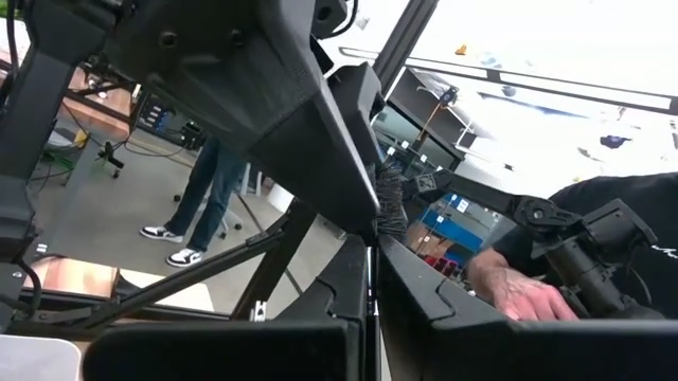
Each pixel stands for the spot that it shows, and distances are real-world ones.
### Please compute the straight-line distance between pixel 49,311 and pixel 389,73.
0.586 m.

### what is distance of pixel 49,311 to the camera
0.460 m.

### How much distance lies between pixel 493,95 and pixel 37,94, point to point?
4.397 m.

### How far is pixel 493,95 from me, looking through this camera?
4.059 m.

### How far off is pixel 254,222 from pixel 507,31?
3.026 m.

### Are the camera and pixel 389,73 more than 1.3 m apart? Answer yes or no.
No.

